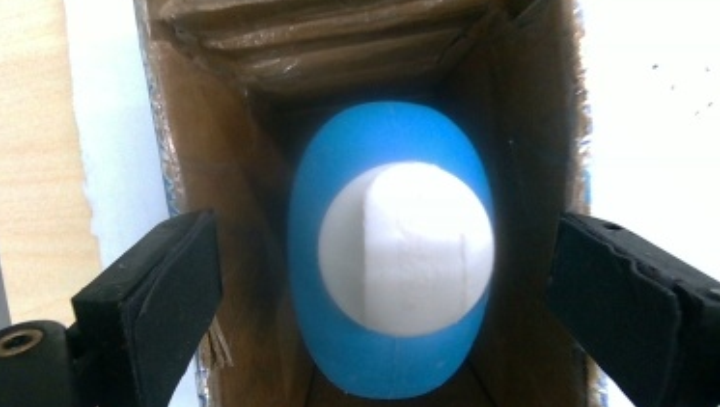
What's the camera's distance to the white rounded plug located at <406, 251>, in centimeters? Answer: The white rounded plug located at <406, 251> sits about 6.9 centimeters away.
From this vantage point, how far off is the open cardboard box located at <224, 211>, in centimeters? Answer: 13.0 centimeters from the camera.
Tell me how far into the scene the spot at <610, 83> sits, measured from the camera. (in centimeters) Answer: Somewhere near 26.9 centimeters.
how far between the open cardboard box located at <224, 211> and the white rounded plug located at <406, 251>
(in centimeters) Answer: 7.9 centimeters or so.
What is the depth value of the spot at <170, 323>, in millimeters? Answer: That's 70 millimeters.
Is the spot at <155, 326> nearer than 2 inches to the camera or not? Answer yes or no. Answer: no
